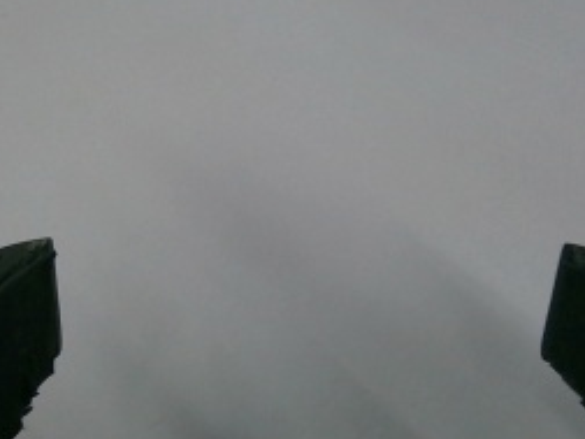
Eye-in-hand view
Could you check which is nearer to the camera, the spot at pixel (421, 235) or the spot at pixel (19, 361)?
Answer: spot at pixel (19, 361)
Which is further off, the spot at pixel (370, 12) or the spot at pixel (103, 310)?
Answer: spot at pixel (370, 12)
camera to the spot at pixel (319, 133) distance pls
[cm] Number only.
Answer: 18.5
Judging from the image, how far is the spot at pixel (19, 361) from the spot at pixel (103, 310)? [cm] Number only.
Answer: 6.9
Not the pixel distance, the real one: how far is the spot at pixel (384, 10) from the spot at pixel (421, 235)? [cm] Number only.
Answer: 12.4
